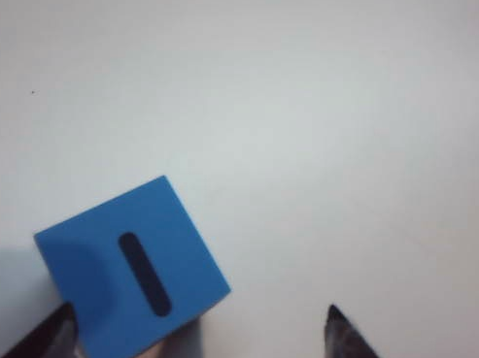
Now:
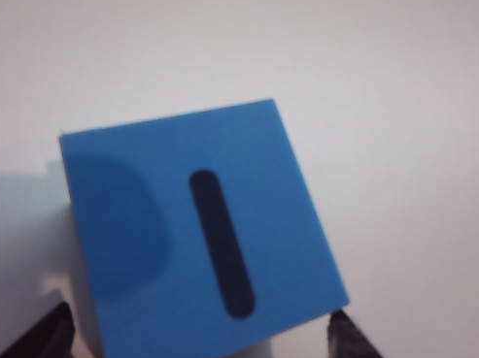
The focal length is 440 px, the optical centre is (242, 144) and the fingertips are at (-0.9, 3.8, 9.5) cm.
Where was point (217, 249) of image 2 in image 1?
[143, 280]
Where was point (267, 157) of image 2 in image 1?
[166, 215]
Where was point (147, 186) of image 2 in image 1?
[92, 252]
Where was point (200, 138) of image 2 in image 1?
[120, 213]
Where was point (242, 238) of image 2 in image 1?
[157, 269]
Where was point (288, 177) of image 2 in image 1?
[181, 224]
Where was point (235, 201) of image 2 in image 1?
[149, 247]
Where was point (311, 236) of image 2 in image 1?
[201, 257]
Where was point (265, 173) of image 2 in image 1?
[166, 225]
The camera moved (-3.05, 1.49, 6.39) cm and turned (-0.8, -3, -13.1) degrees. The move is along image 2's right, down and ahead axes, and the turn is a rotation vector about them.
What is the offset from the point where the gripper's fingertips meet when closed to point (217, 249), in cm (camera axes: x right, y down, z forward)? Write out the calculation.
Same point in image 1: (143, 280)
Lens distortion: small
With the camera's turn undone = (143, 280) rotated by (0.8, 3, 13.1) degrees = (140, 249)
Shift in x = 140 - 217 = -77 px
Pixels from centre = 140 - 242 = -102 px
Depth = (focal length * move right - pixels from centre * move ahead) / shift = (440 * (-3.05) - (-102) * 6.39) / (-77) = (-1342 - (-651.78)) / (-77) = -690.22 / (-77) = 9.0 cm
Right of the camera = (x - centre x) * depth / focal length = (217 - 242) * 9.0 / 440 = -0.5 cm
Down from the camera = (y - centre y) * depth / focal length = (249 - 144) * 9.0 / 440 = 2.1 cm
Offset = (right, down, depth) - fingertips = (-0.5, 2.1, 9.0) - (-0.9, 3.8, 9.5) = (0.4, -1.7, -0.5) cm
Is that point where the fingertips would close? maybe
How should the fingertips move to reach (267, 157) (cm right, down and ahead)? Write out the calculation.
Same point in image 1: (166, 215)
Lens distortion: small
With the camera's turn undone = (166, 215) rotated by (0.8, 3, 13.1) degrees = (176, 192)
Shift in x = 176 - 267 = -91 px
Pixels from centre = 176 - 242 = -66 px
Depth = (focal length * move right - pixels from centre * move ahead) / shift = (440 * (-3.05) - (-66) * 6.39) / (-91) = (-1342 - (-421.74)) / (-91) = -920.26 / (-91) = 10.1 cm
Right of the camera = (x - centre x) * depth / focal length = (267 - 242) * 10.1 / 440 = 0.6 cm
Down from the camera = (y - centre y) * depth / focal length = (157 - 144) * 10.1 / 440 = 0.3 cm
Offset = (right, down, depth) - fingertips = (0.6, 0.3, 10.1) - (-0.9, 3.8, 9.5) = (1.5, -3.5, 0.6) cm
Is that point where the fingertips would close? no
